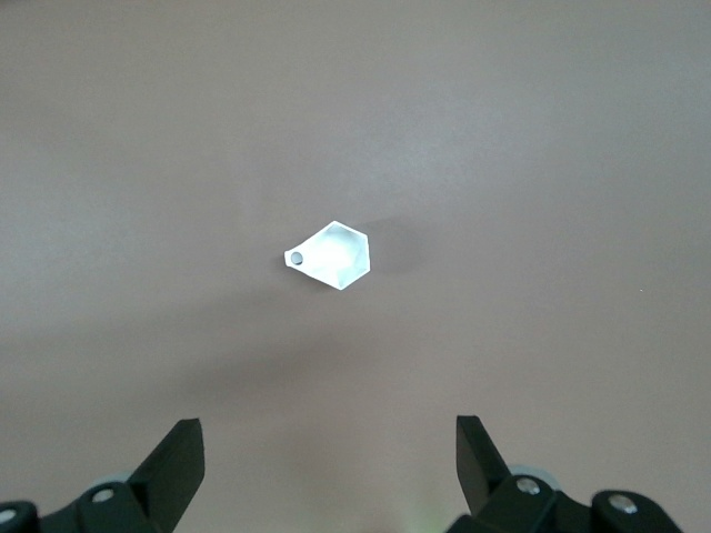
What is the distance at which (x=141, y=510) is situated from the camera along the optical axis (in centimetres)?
10.3

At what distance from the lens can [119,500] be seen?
0.103 metres

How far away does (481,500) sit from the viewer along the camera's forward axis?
0.383 ft

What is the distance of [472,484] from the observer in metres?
0.127

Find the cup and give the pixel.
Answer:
(334, 254)

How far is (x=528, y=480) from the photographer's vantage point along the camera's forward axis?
0.352 ft

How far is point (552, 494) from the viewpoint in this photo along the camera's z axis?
10.2 cm

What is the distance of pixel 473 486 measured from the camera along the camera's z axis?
126mm

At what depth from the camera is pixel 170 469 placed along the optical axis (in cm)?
12.7
